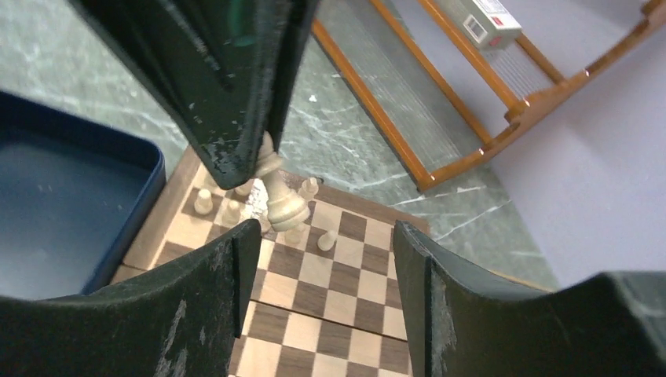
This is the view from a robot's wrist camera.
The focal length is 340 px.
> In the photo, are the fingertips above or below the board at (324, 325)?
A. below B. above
B
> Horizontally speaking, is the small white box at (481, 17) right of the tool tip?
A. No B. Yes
B
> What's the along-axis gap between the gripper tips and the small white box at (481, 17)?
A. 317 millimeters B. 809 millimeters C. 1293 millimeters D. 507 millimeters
A
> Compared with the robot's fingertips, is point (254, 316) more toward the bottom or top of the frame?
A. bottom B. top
A
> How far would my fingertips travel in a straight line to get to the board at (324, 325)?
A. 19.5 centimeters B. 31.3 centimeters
A
